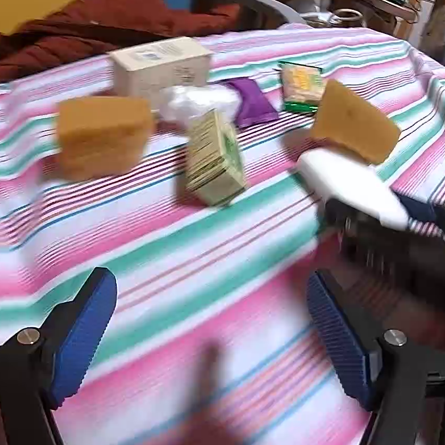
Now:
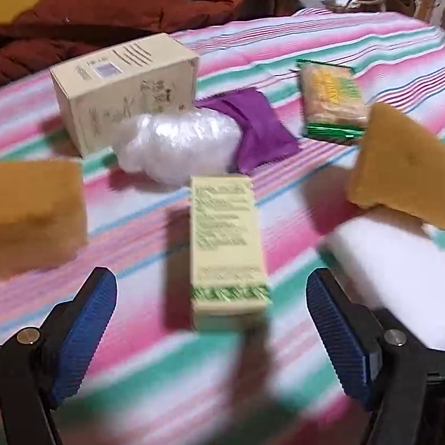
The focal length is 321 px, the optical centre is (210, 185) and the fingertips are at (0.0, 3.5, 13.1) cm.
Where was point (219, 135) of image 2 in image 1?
[227, 100]
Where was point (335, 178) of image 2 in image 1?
[302, 133]
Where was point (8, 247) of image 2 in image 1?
[97, 151]
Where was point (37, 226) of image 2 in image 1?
[124, 134]
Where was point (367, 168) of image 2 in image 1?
[320, 118]
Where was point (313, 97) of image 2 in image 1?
[289, 85]
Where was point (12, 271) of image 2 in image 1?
[91, 175]
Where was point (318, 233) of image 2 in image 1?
[290, 163]
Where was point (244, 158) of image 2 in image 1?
[243, 118]
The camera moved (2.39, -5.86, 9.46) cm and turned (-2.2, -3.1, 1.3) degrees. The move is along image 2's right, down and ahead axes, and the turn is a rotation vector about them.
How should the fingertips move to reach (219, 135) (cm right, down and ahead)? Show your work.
In image 1: (227, 100)
Lens distortion: small
Corrected for the turn = (227, 100) rotated by (2.2, 3.1, -1.3) degrees = (243, 86)
Parallax in y = 86 − 135 = -49 px
Pixels from centre = 86 − 185 = -99 px
Depth = (focal length × move down − pixels from centre × move ahead) / parallax = (321 × (-5.86) − (-99) × 9.46) / (-49) = (-1881.06 − (-936.54)) / (-49) = -944.52 / (-49) = 19.3 cm
Right of the camera = (x − centre x) × depth / focal length = (219 − 210) × 19.3 / 321 = 0.5 cm
Down from the camera = (y − centre y) × depth / focal length = (135 − 185) × 19.3 / 321 = -3.0 cm
Offset = (right, down, depth) − fingertips = (0.5, -3.0, 19.3) − (0.0, 3.5, 13.1) = (0.5, -6.5, 6.2) cm
If I closed now, would that point be between the fingertips? no
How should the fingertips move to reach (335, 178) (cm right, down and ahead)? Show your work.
In image 1: (302, 133)
Lens distortion: small
Corrected for the turn = (302, 133) rotated by (2.2, 3.1, -1.3) degrees = (320, 117)
Parallax in y = 117 − 178 = -61 px
Pixels from centre = 117 − 185 = -68 px
Depth = (focal length × move down − pixels from centre × move ahead) / parallax = (321 × (-5.86) − (-68) × 9.46) / (-61) = (-1881.06 − (-643.28)) / (-61) = -1237.78 / (-61) = 20.3 cm
Right of the camera ≈ 8.3 cm
Down from the camera ≈ -0.4 cm
Offset = (right, down, depth) − fingertips = (8.3, -0.4, 20.3) − (0.0, 3.5, 13.1) = (8.3, -3.9, 7.2) cm
If I closed now, would that point be between the fingertips? no
